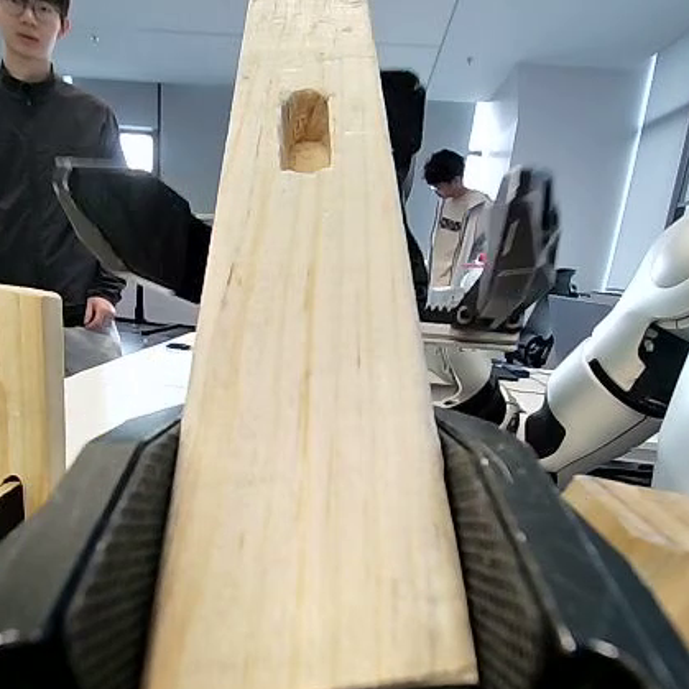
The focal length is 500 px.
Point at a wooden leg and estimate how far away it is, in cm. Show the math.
Location: (17, 323)
Opposite edges: (17, 287), (20, 480)
Size in the image = √((20 − 17)² + (480 − 287)²) = 193 px
True size ≈ 9.5 cm
Distance = focal length × true size ÷ size in the image = 500 × 9.5 ÷ 193 = 24.6 cm
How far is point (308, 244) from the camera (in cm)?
9.4
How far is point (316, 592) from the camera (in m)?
0.063
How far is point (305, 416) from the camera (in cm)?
7.7
